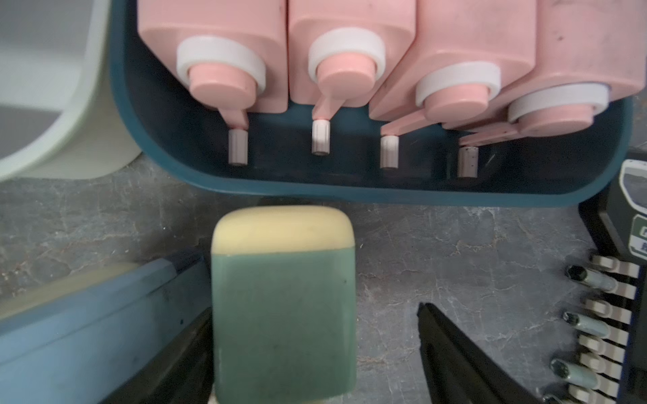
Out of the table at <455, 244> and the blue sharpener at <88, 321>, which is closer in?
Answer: blue sharpener
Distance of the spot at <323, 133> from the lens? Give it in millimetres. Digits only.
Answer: 143
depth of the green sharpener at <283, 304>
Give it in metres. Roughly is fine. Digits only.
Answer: 0.08
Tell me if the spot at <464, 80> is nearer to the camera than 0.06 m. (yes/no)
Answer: No
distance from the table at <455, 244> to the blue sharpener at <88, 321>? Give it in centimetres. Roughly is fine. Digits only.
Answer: 20
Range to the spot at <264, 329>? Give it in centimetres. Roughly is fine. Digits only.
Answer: 8
